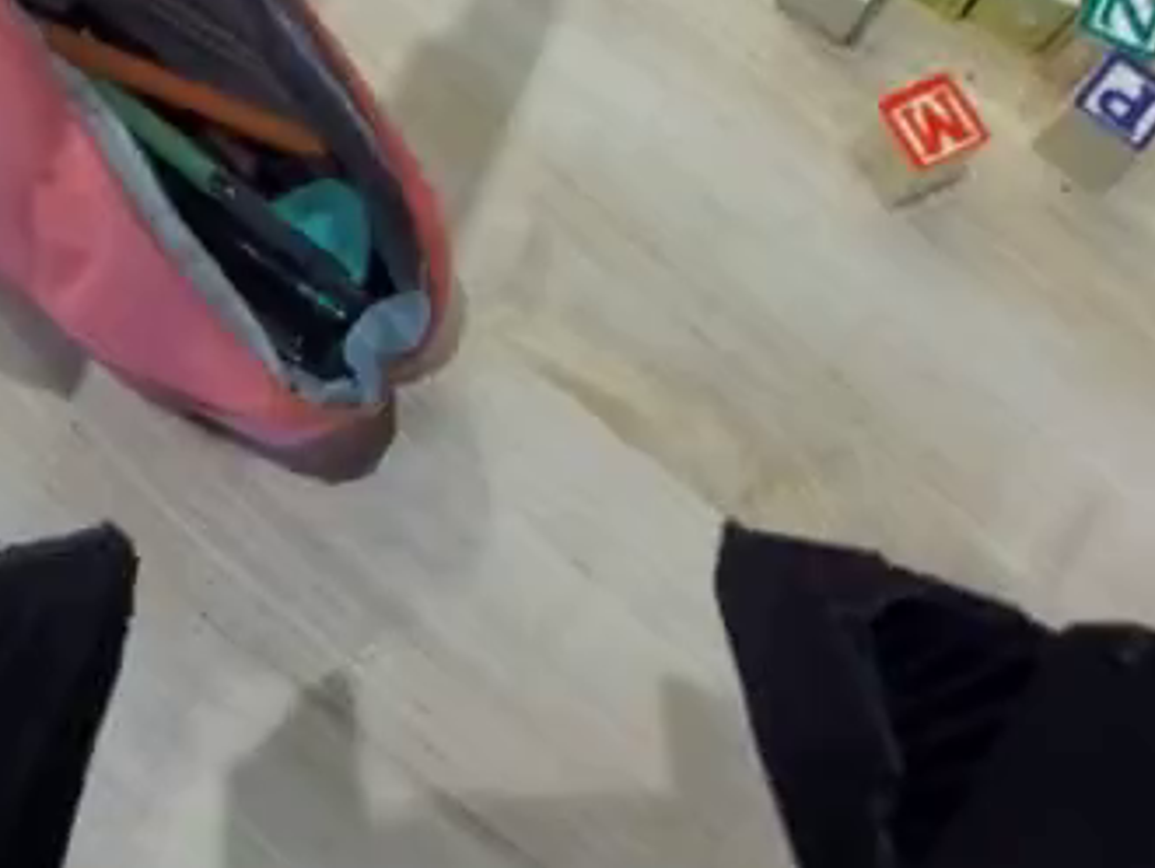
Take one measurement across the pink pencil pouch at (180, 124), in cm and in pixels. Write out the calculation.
True size ≈ 12.6 cm
Opposite edges: (14, 291), (304, 2)
Size in pixels = √((304 - 14)² + (291 - 2)²) = 409 px
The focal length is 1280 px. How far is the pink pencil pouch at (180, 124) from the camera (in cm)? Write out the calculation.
Depth = focal length × true size / size in pixels = 1280 × 12.6 / 409 = 39.4 cm
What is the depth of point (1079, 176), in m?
0.463
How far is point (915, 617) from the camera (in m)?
0.151
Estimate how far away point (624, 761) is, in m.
0.417
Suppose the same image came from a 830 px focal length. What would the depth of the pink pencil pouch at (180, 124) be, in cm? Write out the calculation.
Depth = focal length × true size / size in pixels = 830 × 12.6 / 409 = 25.6 cm
